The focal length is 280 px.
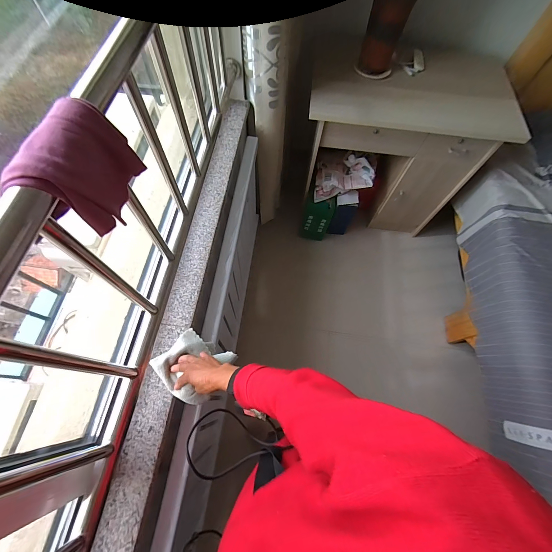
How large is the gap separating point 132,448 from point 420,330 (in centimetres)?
138.5

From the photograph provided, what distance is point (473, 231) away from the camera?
4.231 ft

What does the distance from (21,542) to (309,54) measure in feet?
5.497

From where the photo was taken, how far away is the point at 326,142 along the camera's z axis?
1.146 m

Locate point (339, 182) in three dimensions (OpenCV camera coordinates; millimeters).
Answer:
(309, -459, 1352)

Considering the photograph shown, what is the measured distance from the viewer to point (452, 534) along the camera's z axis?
0.127 metres

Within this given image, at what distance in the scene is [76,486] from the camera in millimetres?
509

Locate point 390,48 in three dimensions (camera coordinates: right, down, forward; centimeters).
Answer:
(41.4, -82.1, 99.8)

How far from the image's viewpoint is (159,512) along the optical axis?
0.599 metres

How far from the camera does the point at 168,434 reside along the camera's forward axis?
2.078ft

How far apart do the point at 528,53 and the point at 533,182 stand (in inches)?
21.37

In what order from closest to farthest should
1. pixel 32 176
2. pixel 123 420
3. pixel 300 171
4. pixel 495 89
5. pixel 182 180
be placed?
1. pixel 32 176
2. pixel 123 420
3. pixel 182 180
4. pixel 495 89
5. pixel 300 171

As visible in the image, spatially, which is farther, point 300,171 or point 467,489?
point 300,171

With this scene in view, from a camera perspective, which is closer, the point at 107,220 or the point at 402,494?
the point at 402,494

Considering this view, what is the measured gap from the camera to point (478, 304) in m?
1.139

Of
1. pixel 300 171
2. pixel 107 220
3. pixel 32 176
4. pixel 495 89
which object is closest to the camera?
pixel 32 176

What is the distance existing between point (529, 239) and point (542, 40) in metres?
0.824

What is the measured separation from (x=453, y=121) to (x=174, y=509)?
147.9 centimetres

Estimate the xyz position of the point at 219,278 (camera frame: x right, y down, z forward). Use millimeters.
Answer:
(-170, 7, 834)

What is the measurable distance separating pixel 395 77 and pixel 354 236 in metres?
0.740

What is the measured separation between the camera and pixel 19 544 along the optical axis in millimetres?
543

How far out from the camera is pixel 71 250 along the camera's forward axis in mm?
339

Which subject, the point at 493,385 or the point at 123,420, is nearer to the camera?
the point at 123,420
